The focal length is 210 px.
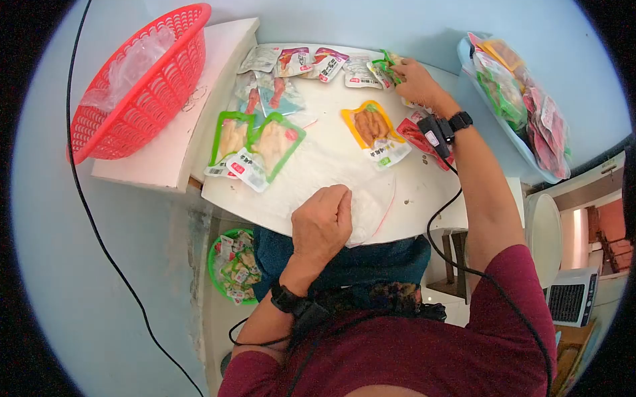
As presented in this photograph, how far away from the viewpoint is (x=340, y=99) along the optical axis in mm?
377

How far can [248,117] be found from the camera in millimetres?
349

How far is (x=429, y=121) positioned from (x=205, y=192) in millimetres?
390

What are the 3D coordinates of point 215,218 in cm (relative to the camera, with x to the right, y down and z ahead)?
(-48.4, 9.6, 88.3)

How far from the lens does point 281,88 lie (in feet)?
1.183

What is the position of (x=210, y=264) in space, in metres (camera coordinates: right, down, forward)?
(-0.480, 0.296, 0.795)

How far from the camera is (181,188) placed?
242 mm

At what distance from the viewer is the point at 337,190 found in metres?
0.293

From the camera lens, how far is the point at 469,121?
0.783 feet

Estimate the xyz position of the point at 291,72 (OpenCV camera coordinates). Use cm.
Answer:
(-6.0, -27.0, 37.9)

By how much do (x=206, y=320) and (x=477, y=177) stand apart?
1.120m

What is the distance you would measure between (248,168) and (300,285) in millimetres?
205

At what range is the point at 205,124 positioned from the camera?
0.280 metres

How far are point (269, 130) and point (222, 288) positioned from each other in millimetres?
730

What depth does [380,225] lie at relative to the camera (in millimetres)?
322

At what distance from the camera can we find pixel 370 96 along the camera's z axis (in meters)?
0.379

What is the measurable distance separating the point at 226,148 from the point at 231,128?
4.0 cm

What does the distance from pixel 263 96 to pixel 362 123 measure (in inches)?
7.86
